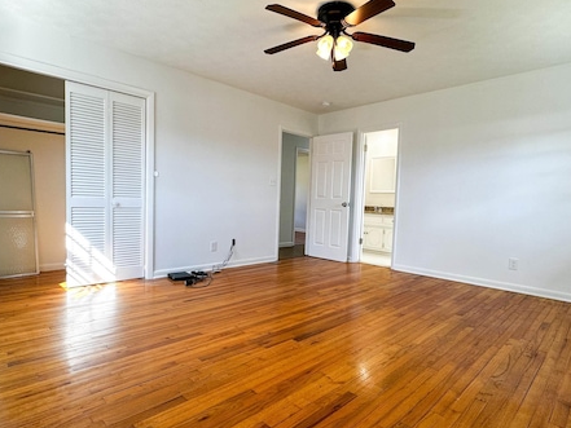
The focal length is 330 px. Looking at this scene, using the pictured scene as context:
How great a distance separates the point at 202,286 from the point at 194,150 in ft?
5.78

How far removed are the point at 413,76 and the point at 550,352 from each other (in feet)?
10.5

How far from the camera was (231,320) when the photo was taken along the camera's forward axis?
2729mm

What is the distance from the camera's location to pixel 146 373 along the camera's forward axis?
186cm

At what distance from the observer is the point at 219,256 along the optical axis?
4.68 m

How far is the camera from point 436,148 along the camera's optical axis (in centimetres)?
450

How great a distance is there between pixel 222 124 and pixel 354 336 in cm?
334

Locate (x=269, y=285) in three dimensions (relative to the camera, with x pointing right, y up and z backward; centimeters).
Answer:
(-18, -85, -389)

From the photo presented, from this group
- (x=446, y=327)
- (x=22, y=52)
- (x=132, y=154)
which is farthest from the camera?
(x=132, y=154)

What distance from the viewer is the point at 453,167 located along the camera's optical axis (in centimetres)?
435

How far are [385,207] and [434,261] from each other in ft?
7.28

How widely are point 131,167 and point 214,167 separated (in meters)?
1.06

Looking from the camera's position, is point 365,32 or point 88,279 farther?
point 88,279

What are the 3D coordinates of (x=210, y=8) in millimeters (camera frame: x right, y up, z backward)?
(-610, 1680, -2770)

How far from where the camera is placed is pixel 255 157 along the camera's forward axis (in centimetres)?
501

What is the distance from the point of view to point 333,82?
4309 mm

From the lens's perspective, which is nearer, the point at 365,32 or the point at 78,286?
the point at 365,32

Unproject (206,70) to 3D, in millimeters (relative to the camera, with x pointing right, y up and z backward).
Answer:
(-959, 1751, -4118)

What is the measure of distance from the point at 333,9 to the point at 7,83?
3.89m

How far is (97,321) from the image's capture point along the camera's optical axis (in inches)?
103

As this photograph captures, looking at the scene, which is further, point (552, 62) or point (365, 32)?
point (552, 62)

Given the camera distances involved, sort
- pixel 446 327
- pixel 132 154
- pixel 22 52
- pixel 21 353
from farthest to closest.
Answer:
pixel 132 154, pixel 22 52, pixel 446 327, pixel 21 353

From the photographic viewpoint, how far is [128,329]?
2.48m
